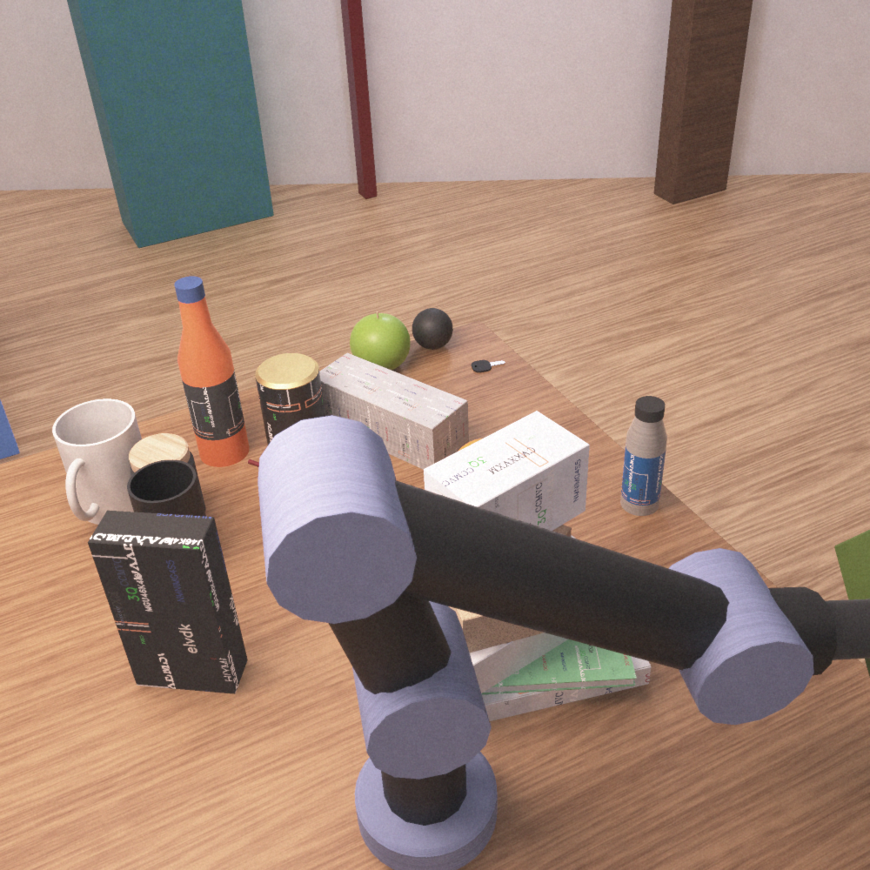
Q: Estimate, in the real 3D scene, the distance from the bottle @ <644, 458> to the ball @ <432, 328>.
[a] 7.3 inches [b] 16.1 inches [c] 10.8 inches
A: [b]
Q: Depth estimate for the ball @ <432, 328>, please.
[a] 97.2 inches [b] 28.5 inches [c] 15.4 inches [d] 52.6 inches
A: [d]
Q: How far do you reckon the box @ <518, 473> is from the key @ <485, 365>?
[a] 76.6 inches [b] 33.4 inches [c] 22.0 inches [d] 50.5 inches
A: [c]
